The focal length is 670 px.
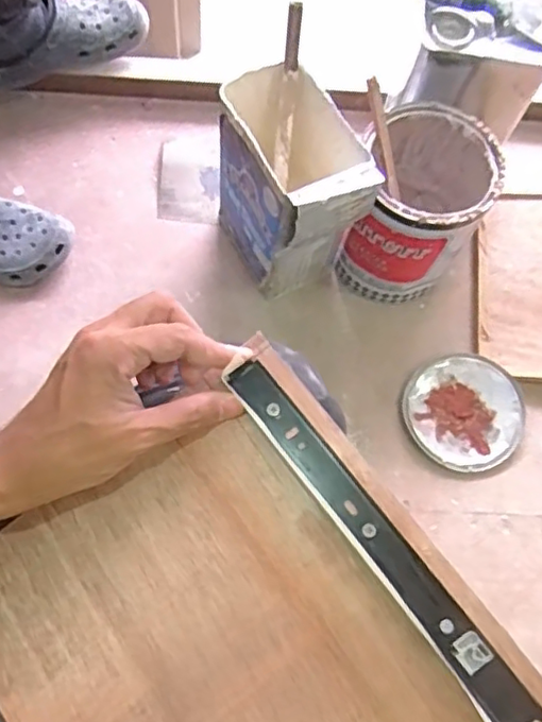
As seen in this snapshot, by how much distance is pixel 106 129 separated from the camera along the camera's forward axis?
0.94 meters

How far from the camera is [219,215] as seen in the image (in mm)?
909

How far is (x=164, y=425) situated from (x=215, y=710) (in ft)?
0.51

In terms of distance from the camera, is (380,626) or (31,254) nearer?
(380,626)

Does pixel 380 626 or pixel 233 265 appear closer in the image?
pixel 380 626

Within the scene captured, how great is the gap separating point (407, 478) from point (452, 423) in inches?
3.61

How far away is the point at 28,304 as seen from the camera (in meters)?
0.86

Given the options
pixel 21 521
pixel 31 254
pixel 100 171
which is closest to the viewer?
pixel 21 521

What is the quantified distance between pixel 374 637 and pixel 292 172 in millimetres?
598

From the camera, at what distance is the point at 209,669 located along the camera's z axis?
1.146 ft

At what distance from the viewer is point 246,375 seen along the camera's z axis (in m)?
0.39

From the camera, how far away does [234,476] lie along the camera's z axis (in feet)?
1.23

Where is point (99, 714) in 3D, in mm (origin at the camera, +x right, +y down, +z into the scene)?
(-93, 192, 348)

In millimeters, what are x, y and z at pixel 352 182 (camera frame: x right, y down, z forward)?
(80, -177, 688)

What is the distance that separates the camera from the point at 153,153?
94.0 cm

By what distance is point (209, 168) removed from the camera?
0.94 m

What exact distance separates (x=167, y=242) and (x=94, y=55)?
26.1 centimetres

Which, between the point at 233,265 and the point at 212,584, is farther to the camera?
the point at 233,265

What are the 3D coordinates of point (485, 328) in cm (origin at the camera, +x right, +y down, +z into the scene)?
(27.5, -4.0, 88.2)

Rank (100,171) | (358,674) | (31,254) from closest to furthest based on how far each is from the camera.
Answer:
1. (358,674)
2. (31,254)
3. (100,171)

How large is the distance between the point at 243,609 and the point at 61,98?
806 mm

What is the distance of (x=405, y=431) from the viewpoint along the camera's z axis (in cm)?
84.1

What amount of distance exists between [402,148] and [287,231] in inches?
9.01
